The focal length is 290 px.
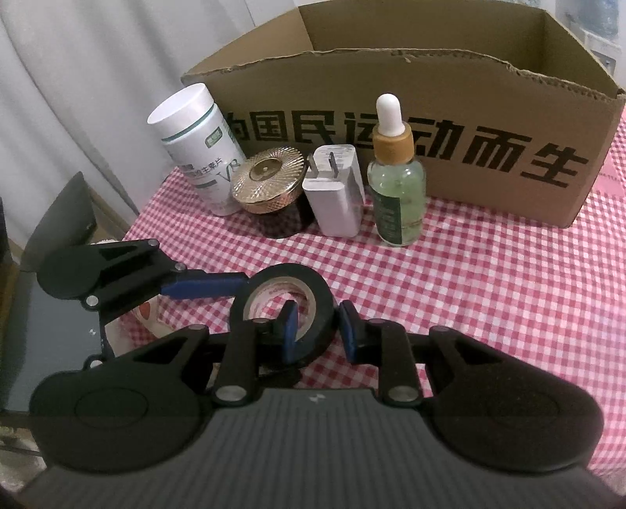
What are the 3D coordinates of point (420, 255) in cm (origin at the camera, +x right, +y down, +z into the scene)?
(6.5, 1.0, 17.9)

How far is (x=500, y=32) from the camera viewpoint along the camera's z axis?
0.211 m

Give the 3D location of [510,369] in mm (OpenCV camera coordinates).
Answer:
(48, 33, 57)

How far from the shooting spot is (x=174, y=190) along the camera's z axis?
0.303 m

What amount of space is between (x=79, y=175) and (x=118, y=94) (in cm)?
38.7

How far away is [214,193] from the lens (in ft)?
0.742

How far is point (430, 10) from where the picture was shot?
234 mm

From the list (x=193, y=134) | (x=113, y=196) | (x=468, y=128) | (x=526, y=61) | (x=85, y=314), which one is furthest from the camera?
(x=113, y=196)

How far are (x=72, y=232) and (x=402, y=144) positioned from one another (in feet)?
2.198

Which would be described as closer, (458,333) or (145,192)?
(458,333)

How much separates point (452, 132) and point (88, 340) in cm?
21.9

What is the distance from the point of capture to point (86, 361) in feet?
0.303

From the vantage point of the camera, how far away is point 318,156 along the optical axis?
0.617 ft

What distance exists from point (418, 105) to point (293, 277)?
0.120 metres

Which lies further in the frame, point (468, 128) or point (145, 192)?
point (145, 192)

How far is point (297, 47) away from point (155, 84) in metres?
0.963

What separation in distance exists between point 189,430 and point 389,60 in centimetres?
16.3

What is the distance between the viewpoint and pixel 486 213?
182mm

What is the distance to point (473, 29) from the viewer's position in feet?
0.744

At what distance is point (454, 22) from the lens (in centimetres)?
23.3

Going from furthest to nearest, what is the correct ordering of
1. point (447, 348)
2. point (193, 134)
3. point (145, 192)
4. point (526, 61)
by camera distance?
point (145, 192), point (526, 61), point (193, 134), point (447, 348)

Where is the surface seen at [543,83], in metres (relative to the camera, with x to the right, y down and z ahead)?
(0.106, -0.074, 0.091)

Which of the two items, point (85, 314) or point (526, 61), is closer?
point (85, 314)
